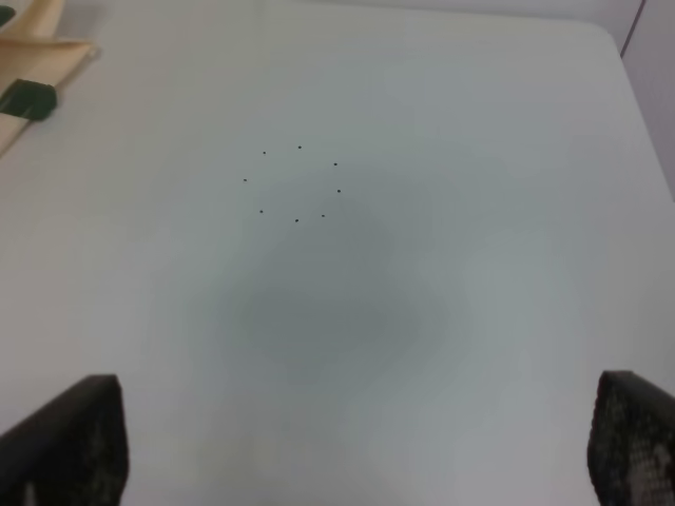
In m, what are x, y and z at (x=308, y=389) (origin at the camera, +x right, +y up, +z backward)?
(-0.020, -0.085, -0.402)

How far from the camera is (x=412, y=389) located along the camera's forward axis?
1.332 ft

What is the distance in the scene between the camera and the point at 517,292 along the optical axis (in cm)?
45.9

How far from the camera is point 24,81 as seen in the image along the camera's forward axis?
22.74 inches

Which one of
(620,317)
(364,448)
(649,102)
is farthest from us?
(649,102)

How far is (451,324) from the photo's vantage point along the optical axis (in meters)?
0.439

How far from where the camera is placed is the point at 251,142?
55.1 cm

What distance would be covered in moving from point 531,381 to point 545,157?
0.729 feet

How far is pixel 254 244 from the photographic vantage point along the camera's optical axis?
478mm

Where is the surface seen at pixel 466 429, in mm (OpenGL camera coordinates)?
(77, -106, -390)

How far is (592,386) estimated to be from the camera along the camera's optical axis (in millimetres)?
414

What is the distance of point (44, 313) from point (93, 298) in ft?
0.102

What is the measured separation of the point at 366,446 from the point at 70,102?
40.4cm

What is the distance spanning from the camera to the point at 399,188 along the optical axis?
0.522 meters

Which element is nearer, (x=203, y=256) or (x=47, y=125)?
(x=203, y=256)

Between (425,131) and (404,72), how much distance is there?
9.0cm

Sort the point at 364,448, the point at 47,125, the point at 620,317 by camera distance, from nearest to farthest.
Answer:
the point at 364,448 → the point at 620,317 → the point at 47,125

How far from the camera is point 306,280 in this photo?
1.500 feet

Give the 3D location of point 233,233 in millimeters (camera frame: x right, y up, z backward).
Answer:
(-80, 15, -484)

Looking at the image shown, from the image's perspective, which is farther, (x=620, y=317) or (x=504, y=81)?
(x=504, y=81)

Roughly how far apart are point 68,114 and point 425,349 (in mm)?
373

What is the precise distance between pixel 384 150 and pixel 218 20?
0.254 metres
